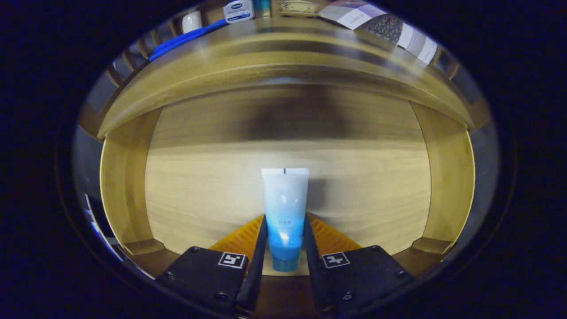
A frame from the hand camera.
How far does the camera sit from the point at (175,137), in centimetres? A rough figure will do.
17 cm.
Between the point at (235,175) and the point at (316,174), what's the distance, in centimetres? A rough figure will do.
9 cm.
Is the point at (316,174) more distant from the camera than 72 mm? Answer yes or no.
Yes.
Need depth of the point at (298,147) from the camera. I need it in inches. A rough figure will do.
6 in.
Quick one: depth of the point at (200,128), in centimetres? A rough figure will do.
17 cm.
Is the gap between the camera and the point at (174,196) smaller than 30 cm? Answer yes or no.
Yes.
